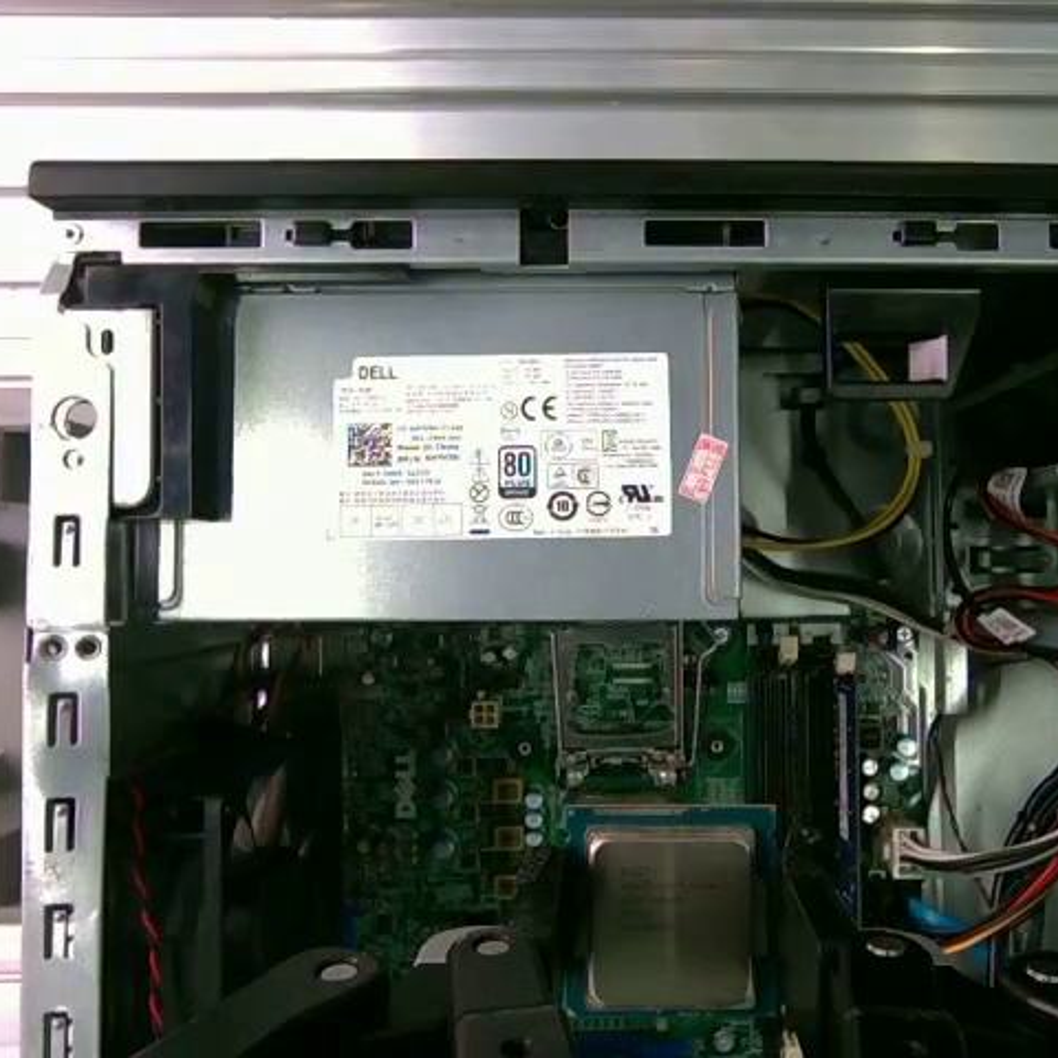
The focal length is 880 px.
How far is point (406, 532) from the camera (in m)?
0.201
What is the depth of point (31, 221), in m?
0.360
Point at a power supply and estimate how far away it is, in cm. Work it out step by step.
Position in the image: (468, 452)
Endpoints: (449, 278), (451, 618)
Apparent size = √((451 - 449)² + (618 - 278)²) = 340 px
Real size ≈ 7.8 cm
Distance = focal length · real size / apparent size = 880 · 7.8 / 340 = 20.2 cm
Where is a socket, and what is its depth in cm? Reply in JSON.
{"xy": [624, 688], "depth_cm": 34.1}
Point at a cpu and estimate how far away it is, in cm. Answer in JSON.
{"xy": [671, 913], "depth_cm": 15.3}
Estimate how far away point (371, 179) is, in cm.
18.8
